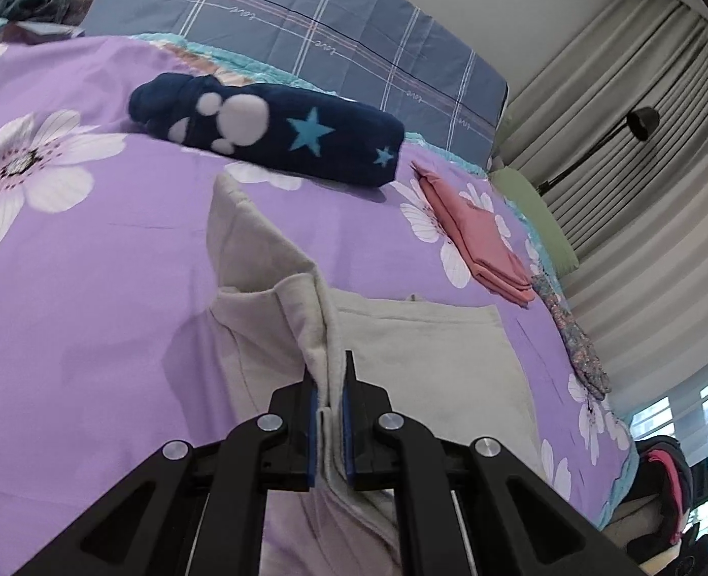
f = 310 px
Prompt: I'm trying to figure out if the grey garment seen at [426, 353] or the folded pink cloth seen at [477, 235] is closer to the camera. Which? Reply in plain English.
Response: From the camera's viewpoint, the closer of the grey garment seen at [426, 353] and the folded pink cloth seen at [477, 235] is the grey garment.

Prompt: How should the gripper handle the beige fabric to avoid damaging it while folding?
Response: Pinch it gently near an edge and move it slowly so that it does not stretch or snag.

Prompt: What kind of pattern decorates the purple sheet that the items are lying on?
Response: The purple sheet is decorated with large white flowers.

Prompt: Estimate the distance from the camera to the spot seen at [335, 37]. (in mm) Reply in plain English.
Response: The estimated depth of the spot seen at [335, 37] from the camera is 671mm.

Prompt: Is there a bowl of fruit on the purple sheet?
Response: No, there isn't.

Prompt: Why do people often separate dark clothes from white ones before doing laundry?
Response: They do it so that dye from the dark clothes doesn't stain the white ones.

